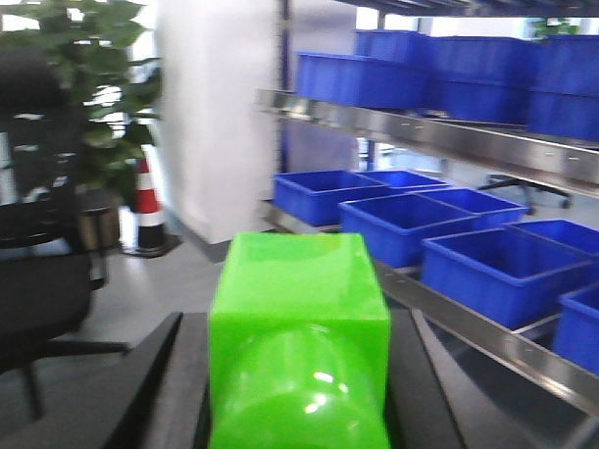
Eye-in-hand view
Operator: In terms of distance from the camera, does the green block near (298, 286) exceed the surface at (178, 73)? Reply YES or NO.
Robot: NO
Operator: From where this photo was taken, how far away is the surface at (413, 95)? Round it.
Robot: 1.9 m
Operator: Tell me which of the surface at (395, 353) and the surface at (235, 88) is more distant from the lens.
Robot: the surface at (235, 88)
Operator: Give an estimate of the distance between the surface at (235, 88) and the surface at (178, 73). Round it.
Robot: 0.3 m
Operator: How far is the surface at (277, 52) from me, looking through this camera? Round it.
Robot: 2.1 m
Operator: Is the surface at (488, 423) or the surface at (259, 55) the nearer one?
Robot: the surface at (488, 423)
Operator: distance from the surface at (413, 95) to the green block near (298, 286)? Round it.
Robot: 1.9 m
